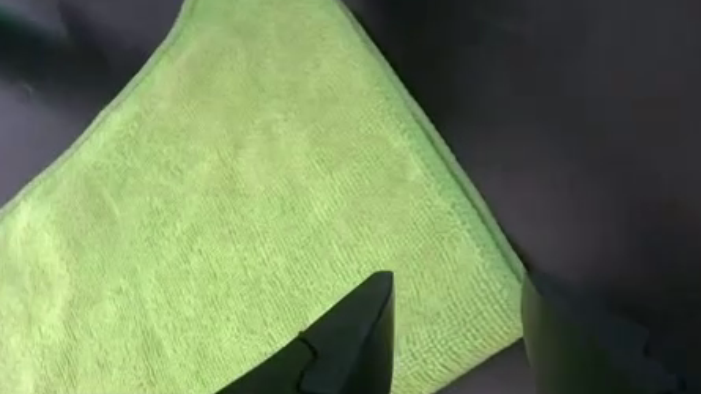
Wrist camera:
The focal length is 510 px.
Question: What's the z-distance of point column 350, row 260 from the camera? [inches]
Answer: 7.4 in

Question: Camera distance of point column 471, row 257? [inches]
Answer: 6.5 in

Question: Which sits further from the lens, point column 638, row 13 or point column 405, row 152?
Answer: Point column 405, row 152

